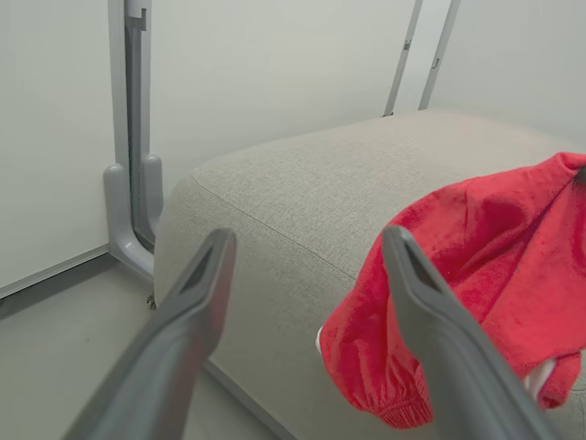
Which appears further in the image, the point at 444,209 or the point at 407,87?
the point at 407,87

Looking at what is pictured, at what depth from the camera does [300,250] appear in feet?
1.36

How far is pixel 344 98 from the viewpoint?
1242 millimetres

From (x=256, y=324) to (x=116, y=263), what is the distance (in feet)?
1.77

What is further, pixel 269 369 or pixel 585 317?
pixel 269 369

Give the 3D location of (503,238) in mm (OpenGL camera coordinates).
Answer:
(116, -10, -209)

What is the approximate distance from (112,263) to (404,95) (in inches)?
46.84

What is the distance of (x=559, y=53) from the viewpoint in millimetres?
1104

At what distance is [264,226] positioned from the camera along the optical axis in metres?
0.45

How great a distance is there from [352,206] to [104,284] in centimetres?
58.8

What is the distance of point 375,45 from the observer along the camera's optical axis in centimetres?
123.1

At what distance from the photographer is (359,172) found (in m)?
0.53

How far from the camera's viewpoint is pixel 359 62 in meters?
1.21

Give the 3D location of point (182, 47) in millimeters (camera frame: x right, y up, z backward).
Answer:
(-203, 319, -731)

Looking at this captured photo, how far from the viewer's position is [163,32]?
691 millimetres

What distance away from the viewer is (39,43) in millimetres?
550

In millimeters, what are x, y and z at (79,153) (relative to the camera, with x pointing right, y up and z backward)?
(-352, 110, -668)

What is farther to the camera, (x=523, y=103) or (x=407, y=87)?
(x=407, y=87)

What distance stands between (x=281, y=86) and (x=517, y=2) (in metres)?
0.81

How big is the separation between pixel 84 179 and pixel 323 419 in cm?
55.5

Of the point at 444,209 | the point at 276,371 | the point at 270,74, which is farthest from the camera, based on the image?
the point at 270,74

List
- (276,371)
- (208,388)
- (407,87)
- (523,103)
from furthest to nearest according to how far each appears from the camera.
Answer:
(407,87) → (523,103) → (208,388) → (276,371)

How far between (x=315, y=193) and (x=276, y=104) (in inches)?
23.38
